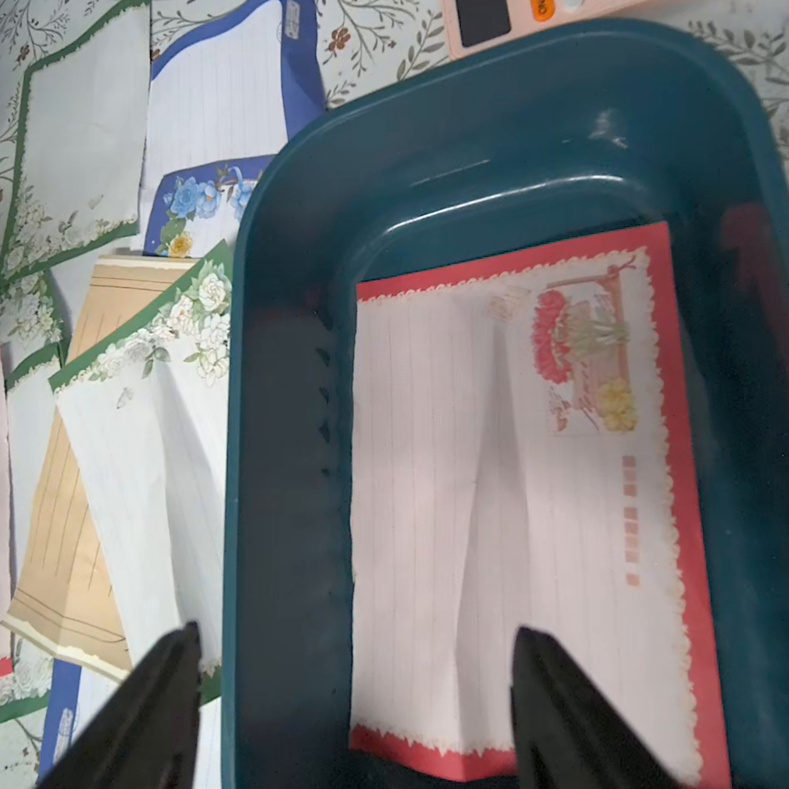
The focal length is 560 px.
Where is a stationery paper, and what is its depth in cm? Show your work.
Position in the image: (522, 433)
Edges: (353, 559), (699, 521)
Size in pixels = sqrt((699 - 353)^2 + (559 - 521)^2) = 348 px
Actual size: about 12.1 cm
Distance from the camera = focal length * actual size / size in pixels = 560 * 12.1 / 348 = 19.5 cm
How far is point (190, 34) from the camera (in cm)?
32.9
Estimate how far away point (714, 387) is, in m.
0.186
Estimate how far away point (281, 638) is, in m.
0.182
